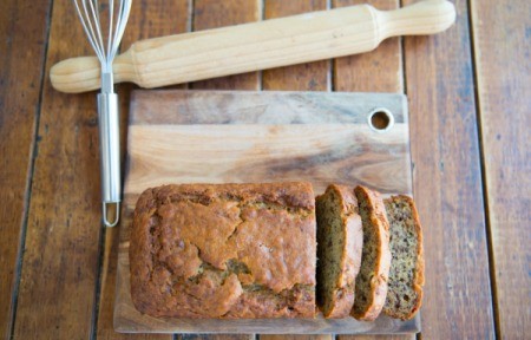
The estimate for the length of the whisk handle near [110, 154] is 12.8 cm.
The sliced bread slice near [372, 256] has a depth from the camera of 63.2 cm.
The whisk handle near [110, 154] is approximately 1.8 cm in width.
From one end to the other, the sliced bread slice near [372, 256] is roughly 11.2 cm.
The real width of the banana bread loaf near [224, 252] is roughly 11.2 cm.
